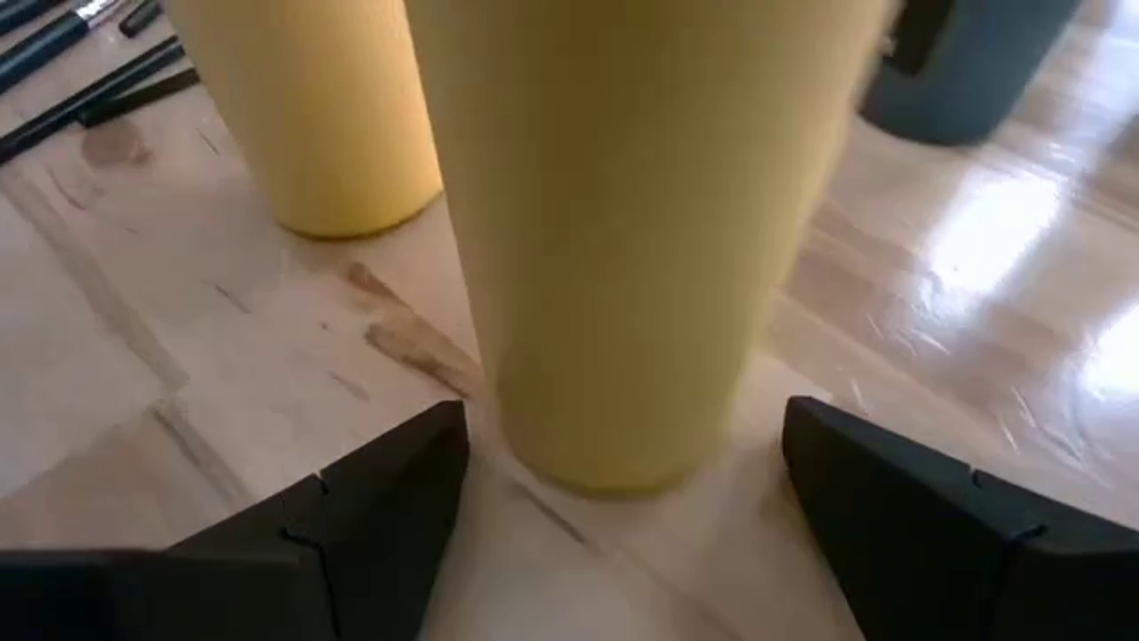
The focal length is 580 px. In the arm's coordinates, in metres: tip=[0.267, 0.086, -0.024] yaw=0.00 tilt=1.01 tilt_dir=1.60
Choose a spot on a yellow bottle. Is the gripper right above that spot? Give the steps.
Yellow bottle: pixel (303, 61)
Going straight down, the gripper lands at: (637, 421)
Error right in the picture ≈ -0.061 m
Error up in the picture ≈ 0.053 m
Picture right, in the arm's axes = (cos(yaw), sin(yaw)) = (cos(0.00), sin(0.00)) = (1.000, 0.000)
Picture up, in the arm's axes = (-sin(yaw), cos(yaw)) = (0.000, 1.000)
Move = error right × picture right + error up × picture up = -0.061 × (1.000, 0.000) + 0.053 × (0.000, 1.000) = (-0.061, 0.053) m
Target = tip + move = (0.267, 0.086) + (-0.061, 0.053) = (0.206, 0.139) m
Distance to move = √((-0.061)² + 0.053²) = 0.081 m
Lined up (within 0.02 m)? 0.081 ≥ 0.02, so no
